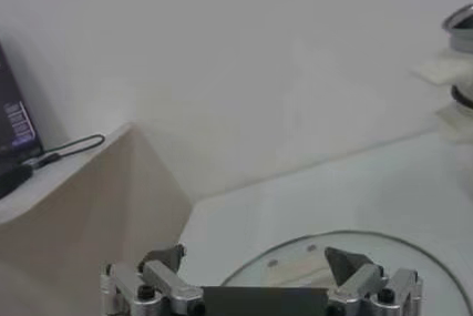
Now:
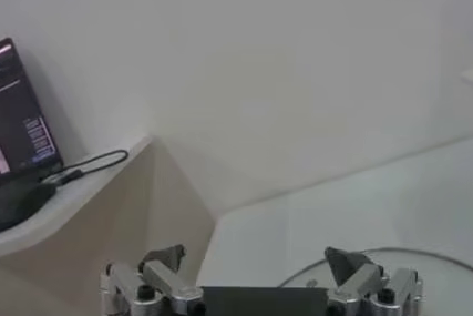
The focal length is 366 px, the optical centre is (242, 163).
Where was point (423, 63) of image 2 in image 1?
[391, 58]
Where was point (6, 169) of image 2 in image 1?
out of view
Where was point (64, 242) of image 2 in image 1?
[44, 226]
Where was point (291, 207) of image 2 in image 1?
[264, 194]
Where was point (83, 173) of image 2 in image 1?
[60, 156]
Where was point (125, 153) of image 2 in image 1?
[102, 138]
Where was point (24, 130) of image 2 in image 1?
[4, 114]
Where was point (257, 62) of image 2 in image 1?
[233, 53]
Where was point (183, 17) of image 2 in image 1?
[161, 6]
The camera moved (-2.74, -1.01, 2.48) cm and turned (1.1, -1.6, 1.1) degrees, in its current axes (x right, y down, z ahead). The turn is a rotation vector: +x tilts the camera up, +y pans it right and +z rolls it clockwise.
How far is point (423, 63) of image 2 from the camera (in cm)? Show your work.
Same point in image 1: (391, 58)
Lens distortion: small
Corrected for the turn = (391, 58) rotated by (-1.1, 1.6, -1.1) degrees = (400, 61)
Parallax in x = 400 − 423 = -23 px
Pixels from centre = 400 − 242 = 158 px
Depth = (focal length × move right − pixels from centre × move ahead) / parallax = (366 × (-2.74) − 158 × 2.48) / (-23) = (-1002.84 − 391.84) / (-23) = -1394.68 / (-23) = 60.6 cm
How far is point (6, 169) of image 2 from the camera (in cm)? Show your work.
Same point in image 1: out of view, so can't triangulate
Depth ≈ 73.3 cm
